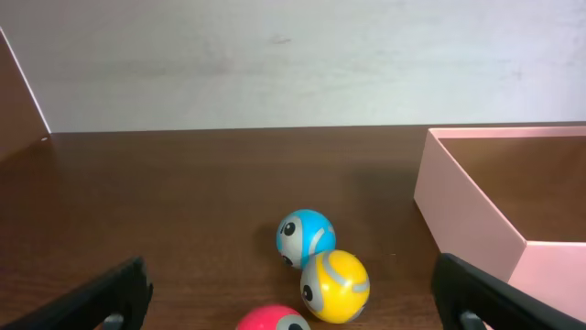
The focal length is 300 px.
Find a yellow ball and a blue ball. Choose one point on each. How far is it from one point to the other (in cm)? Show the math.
Yellow ball: at (334, 278), depth ≈ 23.2 cm
Blue ball: at (306, 235), depth ≈ 27.6 cm
Offset in the image plane ≈ 3.1 cm
Depth offset = 27.6 - 23.2 = 4.4 cm
Distance = √(offset in the image plane² + depth offset²) = √(3.1² + 4.4²) = 5.4 cm
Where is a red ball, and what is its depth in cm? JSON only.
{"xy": [276, 316], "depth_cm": 20.3}
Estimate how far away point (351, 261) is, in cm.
24.4
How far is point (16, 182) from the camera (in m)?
0.472
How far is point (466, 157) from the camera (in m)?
0.361
